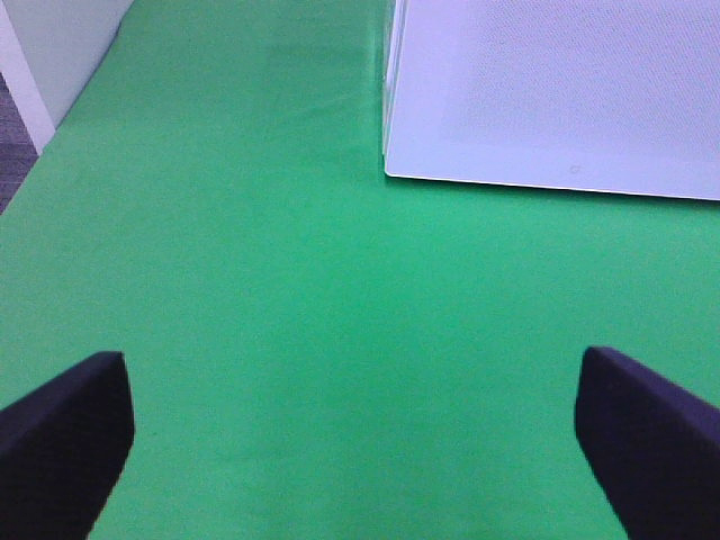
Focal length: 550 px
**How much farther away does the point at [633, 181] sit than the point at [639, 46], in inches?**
3.6in

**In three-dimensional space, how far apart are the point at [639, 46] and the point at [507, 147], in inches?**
5.0in

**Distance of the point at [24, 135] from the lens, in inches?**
23.3in

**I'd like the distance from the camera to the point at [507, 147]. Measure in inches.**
19.9in

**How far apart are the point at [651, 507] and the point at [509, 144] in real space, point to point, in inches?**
17.2in

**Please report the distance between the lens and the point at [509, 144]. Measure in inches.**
19.8in

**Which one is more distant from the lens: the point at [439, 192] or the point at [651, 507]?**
the point at [439, 192]

